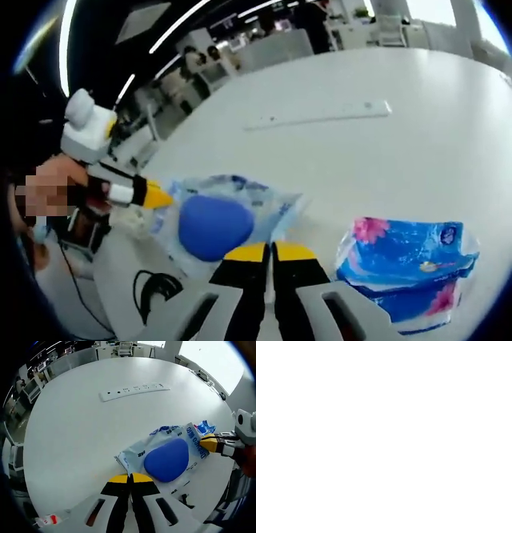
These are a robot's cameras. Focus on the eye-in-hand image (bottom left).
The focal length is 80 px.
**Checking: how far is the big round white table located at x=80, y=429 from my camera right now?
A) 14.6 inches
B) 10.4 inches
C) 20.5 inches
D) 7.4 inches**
D

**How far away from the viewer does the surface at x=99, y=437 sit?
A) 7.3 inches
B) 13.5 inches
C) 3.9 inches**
A

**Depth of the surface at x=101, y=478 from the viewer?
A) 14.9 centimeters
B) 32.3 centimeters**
A

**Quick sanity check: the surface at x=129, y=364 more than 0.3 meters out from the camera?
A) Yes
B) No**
A

